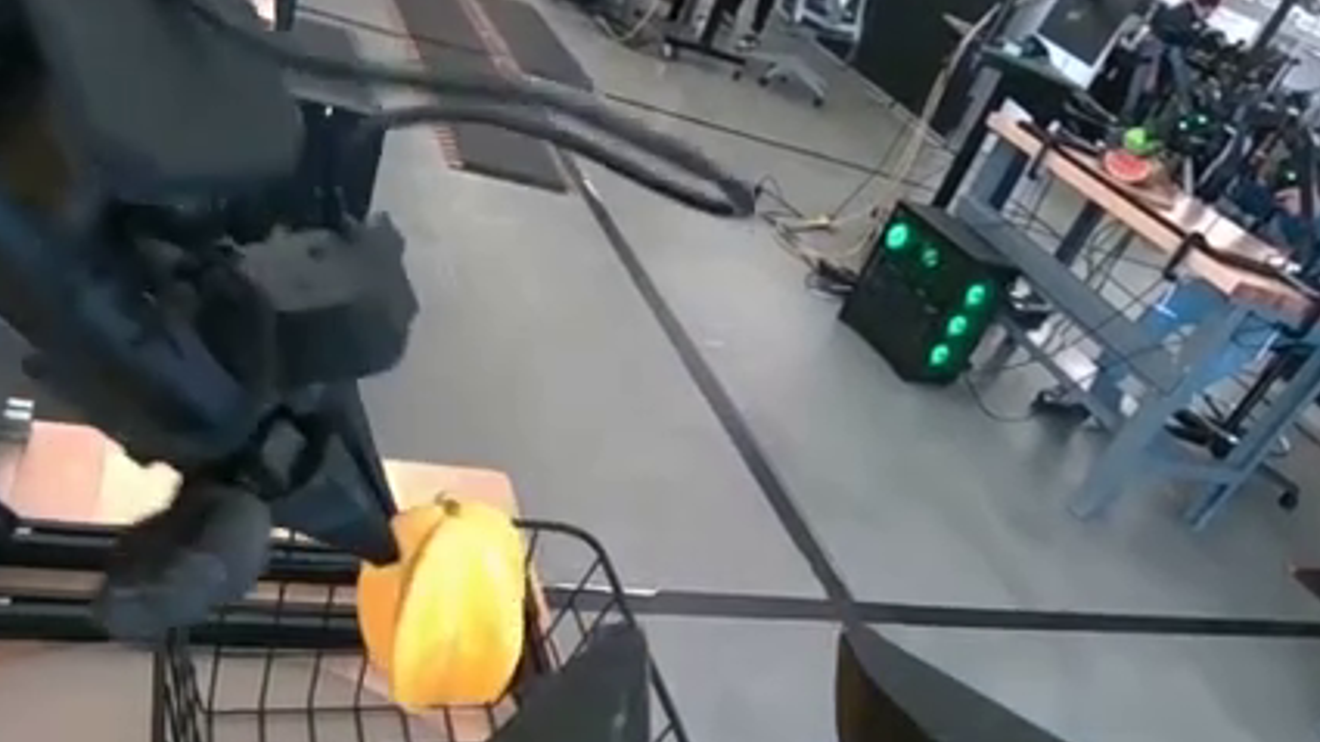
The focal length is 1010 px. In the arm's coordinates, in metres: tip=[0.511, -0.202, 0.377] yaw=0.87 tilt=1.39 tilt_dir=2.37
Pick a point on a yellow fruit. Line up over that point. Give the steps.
Yellow fruit: pixel (439, 597)
Spot straight below the gripper: below the image
Gap right in the image ≈ -0.035 m
Gap up in the image ≈ 0.257 m
Image right, in the arm's axes = (cos(yaw), sin(yaw)) = (cos(0.87), sin(0.87)) = (0.645, 0.764)
Image up, in the arm's axes = (-sin(yaw), cos(yaw)) = (-0.764, 0.645)
Move = gap right * image right + gap up * image up = -0.035 * (0.645, 0.764) + 0.257 * (-0.764, 0.645) = (-0.219, 0.139) m
Target = tip + move = (0.511, -0.202) + (-0.219, 0.139) = (0.292, -0.063) m
Distance to move = sqrt((-0.219)^2 + 0.139^2) = 0.259 m
Already lined up (within 0.02 m)? 0.259 >= 0.02, so no
